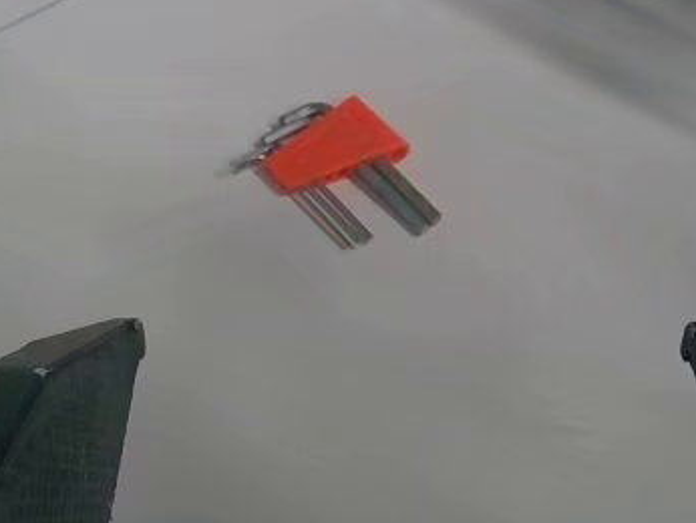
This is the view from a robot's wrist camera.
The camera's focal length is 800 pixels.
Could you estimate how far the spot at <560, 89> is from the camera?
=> Measured from the camera, the spot at <560, 89> is 12.4 inches away.
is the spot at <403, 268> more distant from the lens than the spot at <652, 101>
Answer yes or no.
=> no
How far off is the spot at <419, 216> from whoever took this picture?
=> The spot at <419, 216> appears at a camera distance of 10.2 inches.
